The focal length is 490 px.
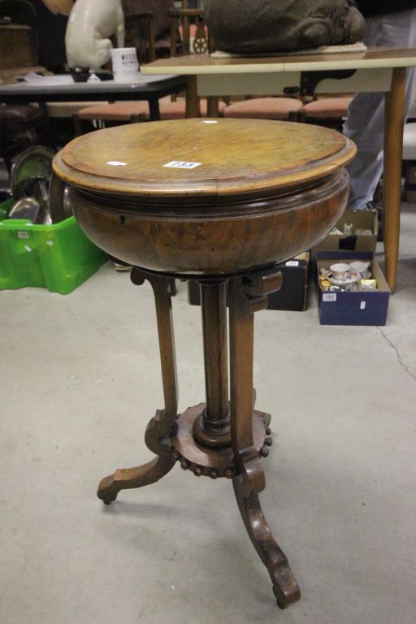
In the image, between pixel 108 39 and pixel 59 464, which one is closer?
pixel 59 464

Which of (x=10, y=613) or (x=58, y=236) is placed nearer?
(x=10, y=613)

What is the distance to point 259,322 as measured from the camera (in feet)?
5.87

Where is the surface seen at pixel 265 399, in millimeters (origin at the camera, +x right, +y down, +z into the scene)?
(165, 251, 1416)

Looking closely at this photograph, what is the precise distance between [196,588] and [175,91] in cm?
194

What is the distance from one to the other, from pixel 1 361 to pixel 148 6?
109 inches

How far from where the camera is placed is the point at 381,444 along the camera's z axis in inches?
49.1

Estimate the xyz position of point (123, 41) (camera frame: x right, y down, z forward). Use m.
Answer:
(-0.39, -1.24, 2.24)

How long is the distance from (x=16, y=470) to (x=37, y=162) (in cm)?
181

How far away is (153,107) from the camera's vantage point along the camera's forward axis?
6.41ft

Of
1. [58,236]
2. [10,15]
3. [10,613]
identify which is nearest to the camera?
[10,613]

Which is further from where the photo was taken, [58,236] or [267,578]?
[58,236]

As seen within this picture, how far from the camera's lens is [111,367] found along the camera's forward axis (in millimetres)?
1579

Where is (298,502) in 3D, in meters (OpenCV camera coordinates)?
(0.20, 0.43, 1.11)

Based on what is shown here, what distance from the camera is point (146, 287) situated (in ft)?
6.88

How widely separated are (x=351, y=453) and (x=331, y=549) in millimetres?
279

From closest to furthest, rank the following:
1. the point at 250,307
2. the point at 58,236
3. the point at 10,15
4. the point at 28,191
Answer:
1. the point at 250,307
2. the point at 58,236
3. the point at 28,191
4. the point at 10,15

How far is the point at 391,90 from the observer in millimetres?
1625

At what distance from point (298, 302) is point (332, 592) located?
3.54 feet

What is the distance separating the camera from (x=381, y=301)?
5.54 ft

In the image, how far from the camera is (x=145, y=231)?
621 millimetres

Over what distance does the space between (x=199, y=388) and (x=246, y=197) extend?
96 centimetres

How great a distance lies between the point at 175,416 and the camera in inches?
40.8
